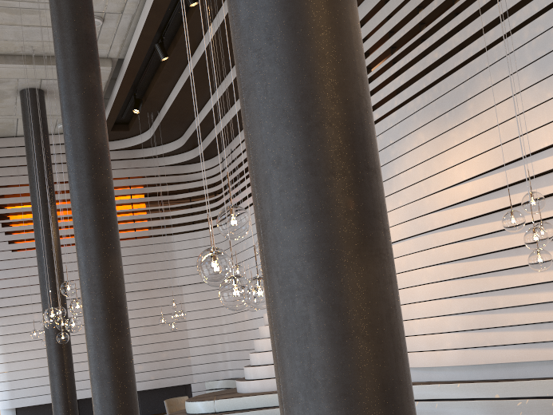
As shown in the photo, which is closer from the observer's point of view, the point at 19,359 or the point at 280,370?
the point at 280,370

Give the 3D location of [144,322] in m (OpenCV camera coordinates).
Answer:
(-2.64, 2.31, 14.00)

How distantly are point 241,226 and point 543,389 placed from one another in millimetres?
4368

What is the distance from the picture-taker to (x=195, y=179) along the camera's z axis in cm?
1478

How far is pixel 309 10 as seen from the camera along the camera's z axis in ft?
6.34

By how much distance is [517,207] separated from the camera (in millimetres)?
6335

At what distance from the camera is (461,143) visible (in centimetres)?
686

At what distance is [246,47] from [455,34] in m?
5.32

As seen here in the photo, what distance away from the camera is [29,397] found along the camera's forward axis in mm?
13582

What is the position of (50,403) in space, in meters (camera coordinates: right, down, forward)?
(-4.59, 3.98, 14.10)

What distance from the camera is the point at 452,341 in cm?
721

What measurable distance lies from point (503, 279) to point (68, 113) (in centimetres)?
424

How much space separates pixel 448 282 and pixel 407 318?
0.82m

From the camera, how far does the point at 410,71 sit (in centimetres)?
758

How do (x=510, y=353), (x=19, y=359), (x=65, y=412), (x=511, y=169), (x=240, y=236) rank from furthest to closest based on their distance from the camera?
(x=19, y=359) → (x=65, y=412) → (x=510, y=353) → (x=511, y=169) → (x=240, y=236)

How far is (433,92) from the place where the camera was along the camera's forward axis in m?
7.21

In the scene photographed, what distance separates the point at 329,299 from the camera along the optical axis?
70.6 inches

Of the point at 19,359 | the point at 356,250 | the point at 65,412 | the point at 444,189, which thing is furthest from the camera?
the point at 19,359

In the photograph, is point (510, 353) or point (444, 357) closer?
point (510, 353)

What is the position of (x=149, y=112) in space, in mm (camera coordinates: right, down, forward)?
(-2309, -1706, 13111)

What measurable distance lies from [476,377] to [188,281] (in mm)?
7993

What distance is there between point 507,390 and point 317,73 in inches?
224

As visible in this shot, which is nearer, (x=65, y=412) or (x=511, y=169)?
(x=511, y=169)
